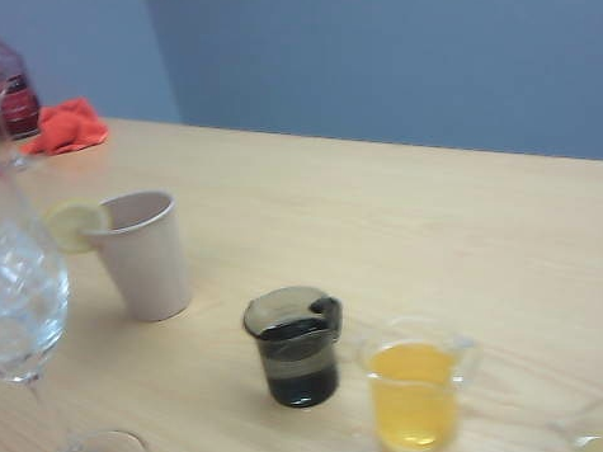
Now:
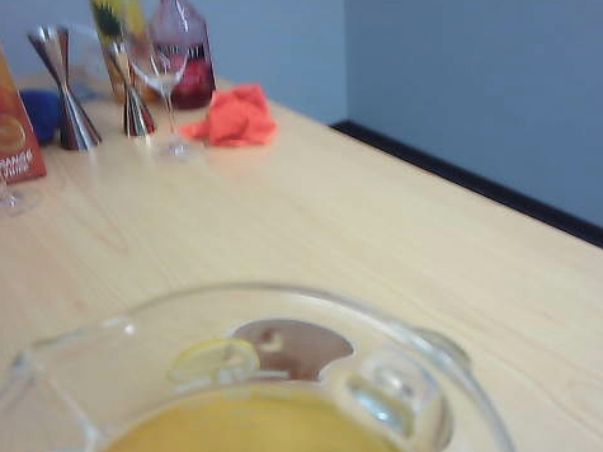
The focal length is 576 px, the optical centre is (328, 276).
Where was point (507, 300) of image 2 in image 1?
[318, 182]
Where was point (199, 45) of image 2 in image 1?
[19, 76]
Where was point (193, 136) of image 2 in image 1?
[30, 151]
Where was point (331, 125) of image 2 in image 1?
hidden
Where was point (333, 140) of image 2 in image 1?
[161, 127]
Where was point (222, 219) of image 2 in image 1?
[71, 194]
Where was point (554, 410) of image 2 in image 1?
[358, 228]
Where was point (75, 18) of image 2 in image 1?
out of view
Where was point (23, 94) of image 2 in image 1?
out of view
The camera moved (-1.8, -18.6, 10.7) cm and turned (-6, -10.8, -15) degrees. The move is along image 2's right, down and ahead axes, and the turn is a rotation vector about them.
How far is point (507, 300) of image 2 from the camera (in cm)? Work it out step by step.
Match in image 1: (318, 182)
Lens distortion: small
Without the rotation = (318, 182) rotated by (6, 10.8, 15) degrees = (462, 132)
Shift in y = 132 − 300 = -168 px
Pixels from centre = 132 − 276 = -144 px
Depth = (focal length × move down − pixels from centre × move ahead) / shift = (576 × (-18.6) − (-144) × 10.7) / (-168) = (-10713.6 − (-1540.8)) / (-168) = -9172.8 / (-168) = 54.6 cm
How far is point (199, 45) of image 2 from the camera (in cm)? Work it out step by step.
Match in image 1: (19, 76)
Lens distortion: small
Without the rotation = (19, 76) rotated by (6, 10.8, 15) degrees = (202, -36)
Shift in y = -36 − 45 = -81 px
Pixels from centre = -36 − 276 = -312 px
Depth = (focal length × move down − pixels from centre × move ahead) / shift = (576 × (-18.6) − (-312) × 10.7) / (-81) = (-10713.6 − (-3338.4)) / (-81) = -7375.2 / (-81) = 91.1 cm
